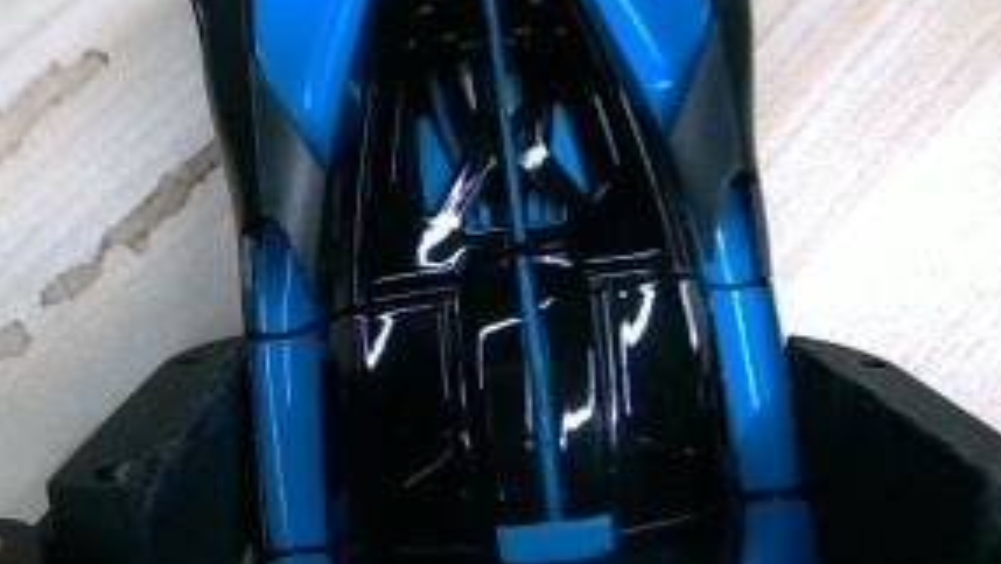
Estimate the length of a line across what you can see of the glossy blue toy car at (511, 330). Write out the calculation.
Physical span ≈ 5.2 cm
Edges: (253, 359), (772, 302)
Apparent span = √((772 − 253)² + (359 − 302)²) = 522 px
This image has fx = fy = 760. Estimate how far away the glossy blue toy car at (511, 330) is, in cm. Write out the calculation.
Depth = focal length × physical span / apparent span = 760 × 5.2 / 522 = 7.6 cm
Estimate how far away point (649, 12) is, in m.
0.075
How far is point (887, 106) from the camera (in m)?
0.119
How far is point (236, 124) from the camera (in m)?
0.075
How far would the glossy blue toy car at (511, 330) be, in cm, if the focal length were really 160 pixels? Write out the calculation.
Depth = focal length × physical span / apparent span = 160 × 5.2 / 522 = 1.6 cm
